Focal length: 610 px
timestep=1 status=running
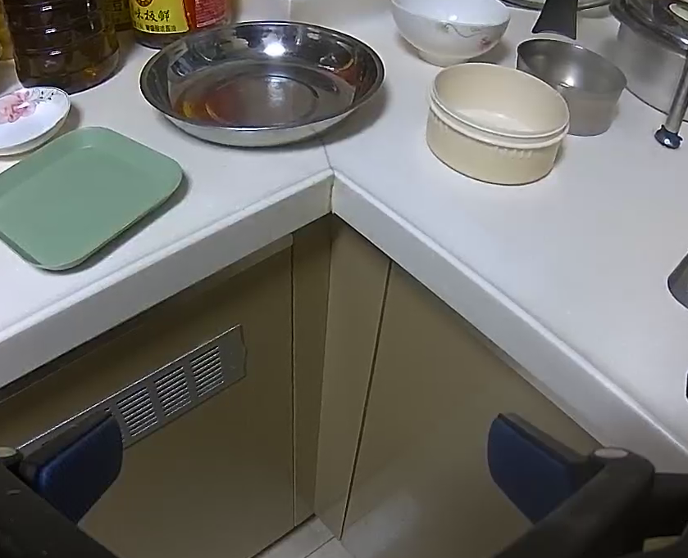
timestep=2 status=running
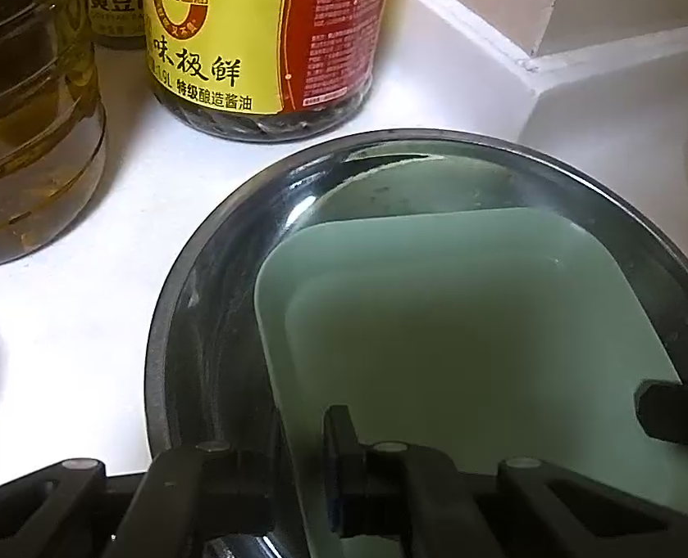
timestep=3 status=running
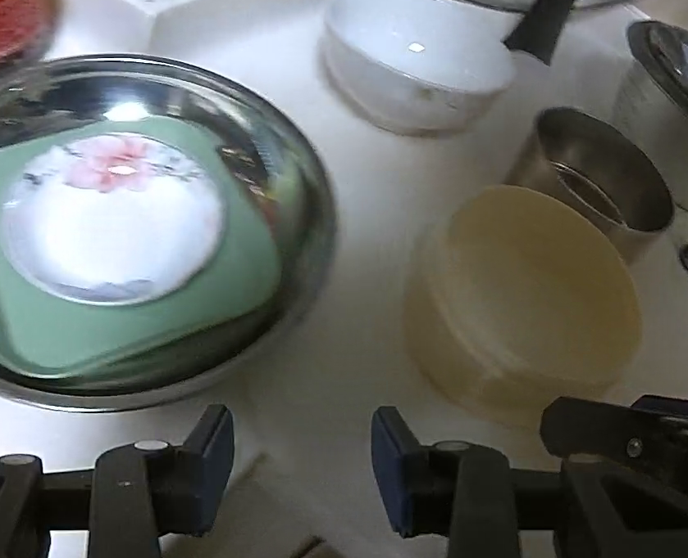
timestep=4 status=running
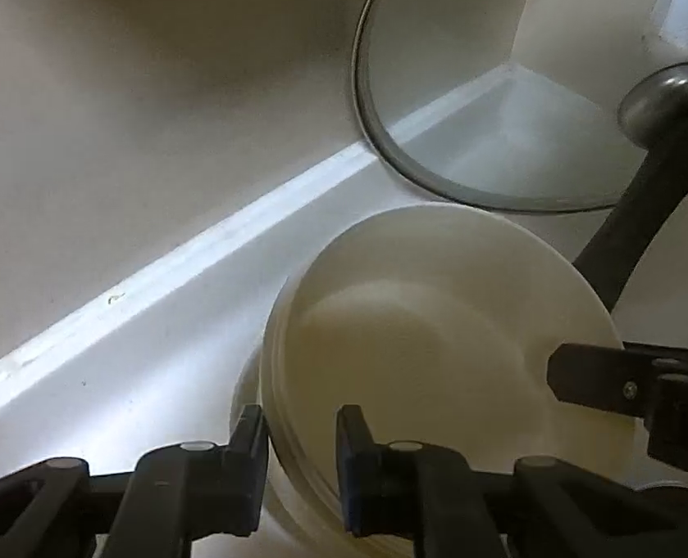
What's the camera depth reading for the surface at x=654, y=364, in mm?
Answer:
159
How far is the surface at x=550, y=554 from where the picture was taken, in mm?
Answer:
74
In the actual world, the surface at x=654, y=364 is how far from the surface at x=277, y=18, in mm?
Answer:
192
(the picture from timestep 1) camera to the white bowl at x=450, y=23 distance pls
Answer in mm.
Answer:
557
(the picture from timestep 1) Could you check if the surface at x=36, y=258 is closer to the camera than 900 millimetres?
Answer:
yes
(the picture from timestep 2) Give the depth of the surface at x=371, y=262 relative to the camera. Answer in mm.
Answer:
212
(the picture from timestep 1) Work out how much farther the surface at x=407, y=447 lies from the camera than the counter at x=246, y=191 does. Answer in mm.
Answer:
164
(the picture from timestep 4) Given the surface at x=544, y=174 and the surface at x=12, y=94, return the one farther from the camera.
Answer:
surface at x=544, y=174
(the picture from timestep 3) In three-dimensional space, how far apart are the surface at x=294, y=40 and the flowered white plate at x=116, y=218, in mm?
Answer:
226
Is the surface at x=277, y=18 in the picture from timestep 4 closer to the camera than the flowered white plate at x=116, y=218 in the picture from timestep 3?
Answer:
yes
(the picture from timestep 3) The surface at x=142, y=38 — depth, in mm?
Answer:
339
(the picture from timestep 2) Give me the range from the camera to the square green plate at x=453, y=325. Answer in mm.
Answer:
206
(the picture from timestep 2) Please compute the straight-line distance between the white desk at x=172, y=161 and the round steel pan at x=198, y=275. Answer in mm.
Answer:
98
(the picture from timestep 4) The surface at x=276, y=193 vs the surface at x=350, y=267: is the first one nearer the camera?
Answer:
no
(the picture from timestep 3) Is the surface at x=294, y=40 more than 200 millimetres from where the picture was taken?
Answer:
yes
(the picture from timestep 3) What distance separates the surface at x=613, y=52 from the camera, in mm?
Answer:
621
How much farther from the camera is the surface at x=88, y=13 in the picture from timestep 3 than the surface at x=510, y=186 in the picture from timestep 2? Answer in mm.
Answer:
112
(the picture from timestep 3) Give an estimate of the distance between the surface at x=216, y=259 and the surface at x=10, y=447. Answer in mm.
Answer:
131
